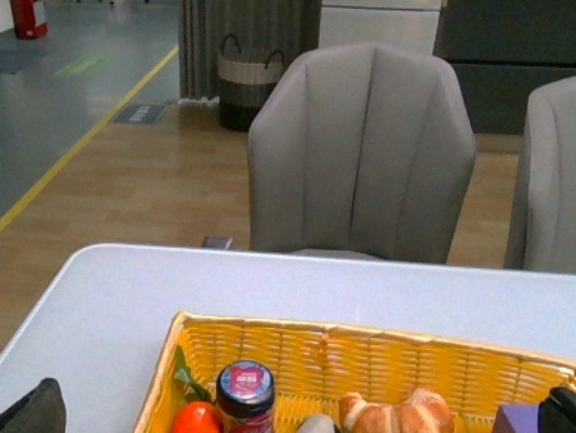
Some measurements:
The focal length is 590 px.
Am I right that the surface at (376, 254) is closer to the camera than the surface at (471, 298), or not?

No

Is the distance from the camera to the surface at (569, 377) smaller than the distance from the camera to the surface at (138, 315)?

Yes

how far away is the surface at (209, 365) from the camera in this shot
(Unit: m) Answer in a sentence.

It's about 0.550 m away.

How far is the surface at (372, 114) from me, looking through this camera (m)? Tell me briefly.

1.137 m.

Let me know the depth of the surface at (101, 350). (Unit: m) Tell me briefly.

Roughly 0.625 m from the viewpoint.

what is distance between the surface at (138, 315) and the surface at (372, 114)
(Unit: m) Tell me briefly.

Approximately 0.637 m.

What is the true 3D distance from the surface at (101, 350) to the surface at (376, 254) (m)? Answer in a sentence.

I get 0.715 m.

